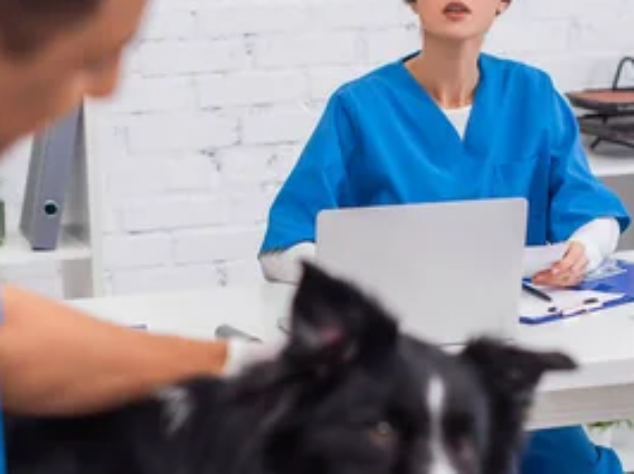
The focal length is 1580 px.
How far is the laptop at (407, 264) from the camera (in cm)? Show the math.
Opposite edges: (315, 256), (523, 256)
True size ≈ 25.1 cm
Size in the image = 523 - 315 = 208 px
Distance from the camera = focal length · true size / size in the image = 1580 · 25.1 / 208 = 190.7 cm
